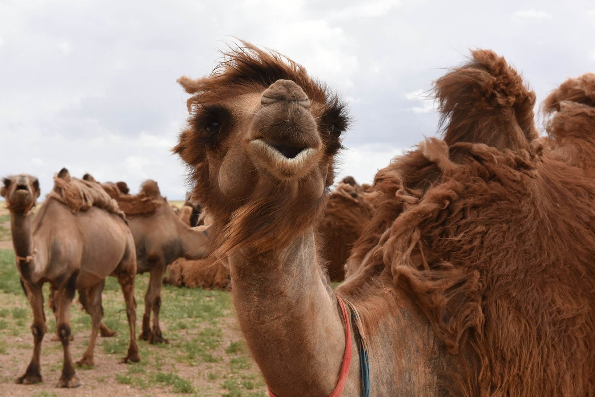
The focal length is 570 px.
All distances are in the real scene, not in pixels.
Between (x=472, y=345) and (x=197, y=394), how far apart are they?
526 cm

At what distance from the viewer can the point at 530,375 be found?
7.59ft

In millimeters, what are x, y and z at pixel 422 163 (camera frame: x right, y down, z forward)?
(675, -189, 3071)

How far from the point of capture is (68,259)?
7.18 metres

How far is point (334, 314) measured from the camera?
2.06m

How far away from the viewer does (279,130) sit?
5.09 ft

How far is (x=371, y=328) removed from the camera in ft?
7.33

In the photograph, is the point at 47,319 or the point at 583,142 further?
the point at 47,319

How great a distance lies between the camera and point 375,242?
116 inches

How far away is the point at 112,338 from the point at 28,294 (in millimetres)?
2971

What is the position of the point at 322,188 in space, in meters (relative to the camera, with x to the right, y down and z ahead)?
(0.08, -0.03, 1.77)

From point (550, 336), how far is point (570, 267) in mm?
380

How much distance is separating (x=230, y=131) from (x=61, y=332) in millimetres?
6010

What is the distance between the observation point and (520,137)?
305 centimetres

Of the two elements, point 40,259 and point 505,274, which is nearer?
point 505,274

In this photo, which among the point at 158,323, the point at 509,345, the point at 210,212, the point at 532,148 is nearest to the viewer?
the point at 210,212

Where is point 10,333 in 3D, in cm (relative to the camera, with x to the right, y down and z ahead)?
(-483, 228, 952)

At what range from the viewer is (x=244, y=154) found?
1.68m

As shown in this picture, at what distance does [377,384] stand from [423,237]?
79 centimetres

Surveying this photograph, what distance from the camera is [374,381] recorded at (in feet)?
7.00

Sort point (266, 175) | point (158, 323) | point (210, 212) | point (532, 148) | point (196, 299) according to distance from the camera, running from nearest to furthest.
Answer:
point (266, 175), point (210, 212), point (532, 148), point (158, 323), point (196, 299)

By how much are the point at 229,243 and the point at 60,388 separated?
20.3ft

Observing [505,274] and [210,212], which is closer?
[210,212]
